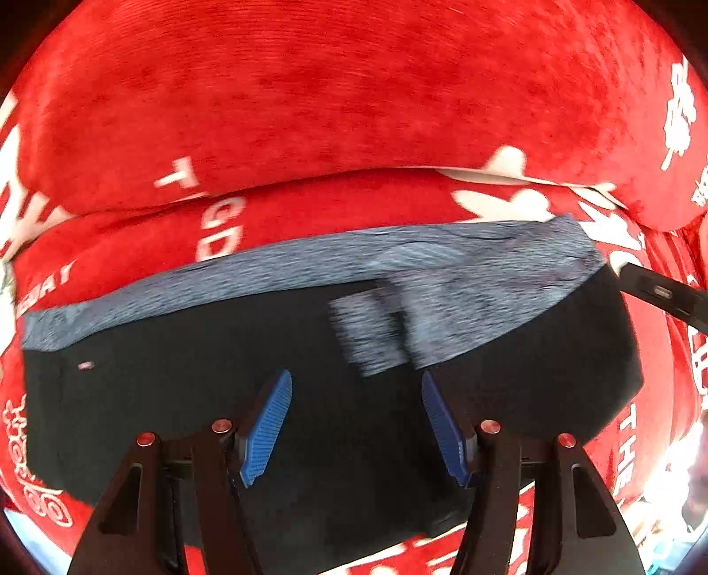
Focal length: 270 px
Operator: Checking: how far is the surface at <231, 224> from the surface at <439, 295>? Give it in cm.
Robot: The distance of the surface at <231, 224> from the surface at <439, 295> is about 15.7 centimeters.
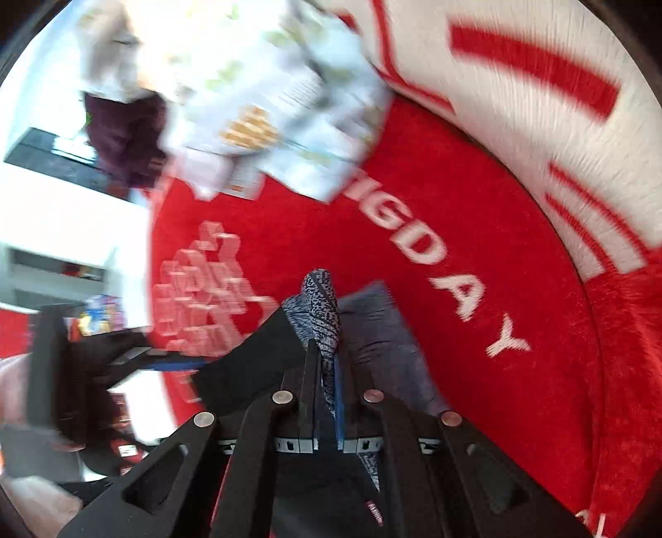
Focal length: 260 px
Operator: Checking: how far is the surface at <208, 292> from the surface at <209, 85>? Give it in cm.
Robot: The distance of the surface at <208, 292> from the surface at <209, 85> is about 17.6 centimeters.
